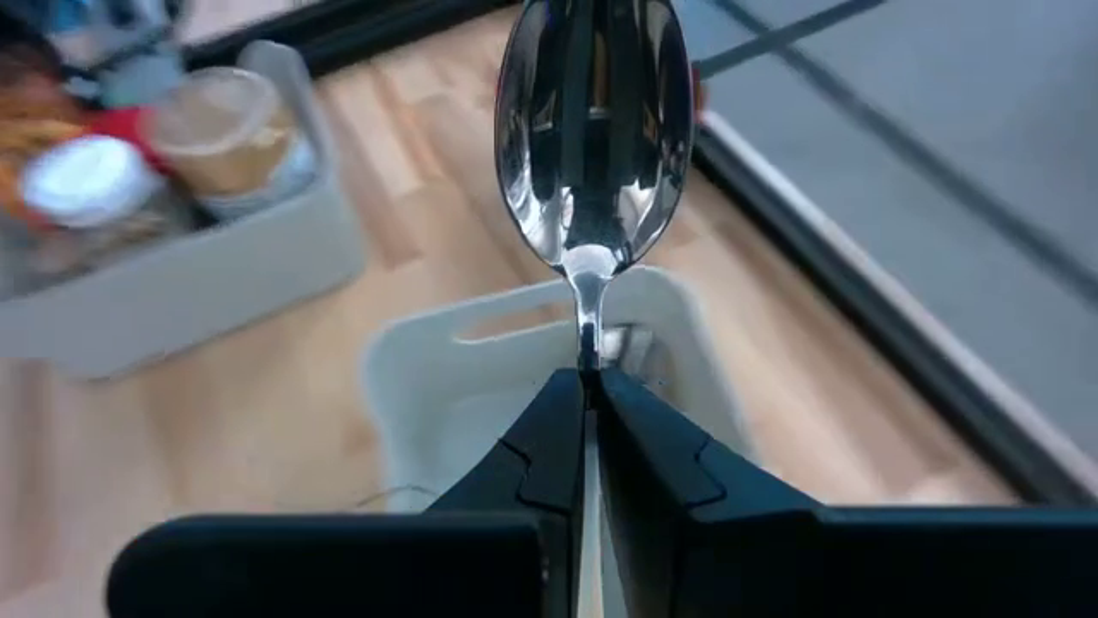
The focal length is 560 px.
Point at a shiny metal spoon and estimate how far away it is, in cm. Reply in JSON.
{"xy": [596, 84], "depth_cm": 10.7}
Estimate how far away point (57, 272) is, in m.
0.273
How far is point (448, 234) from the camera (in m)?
0.354
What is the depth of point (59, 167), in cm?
24.6
